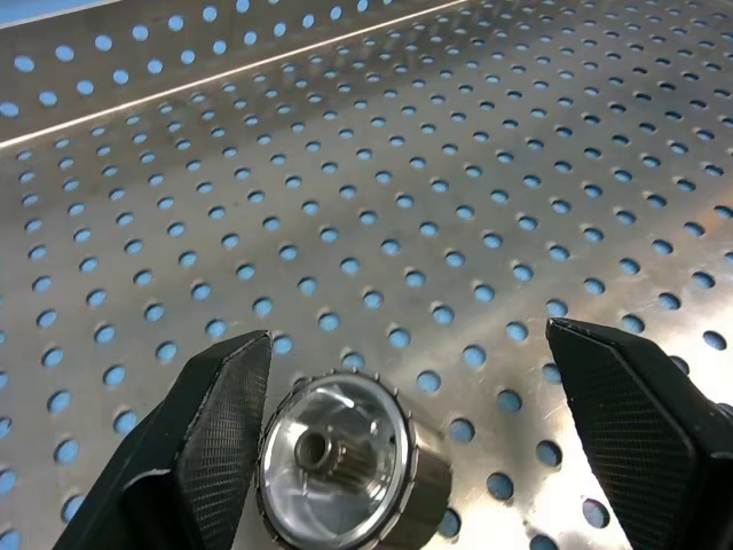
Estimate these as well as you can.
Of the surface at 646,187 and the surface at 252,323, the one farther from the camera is the surface at 646,187.
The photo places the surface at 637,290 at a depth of 0.151 m.
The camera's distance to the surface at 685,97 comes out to 0.214 m.
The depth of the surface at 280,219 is 0.174 m.
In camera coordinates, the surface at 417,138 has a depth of 0.201 m.
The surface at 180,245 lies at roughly 0.167 m from the camera.
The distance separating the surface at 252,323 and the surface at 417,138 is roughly 0.112 m.
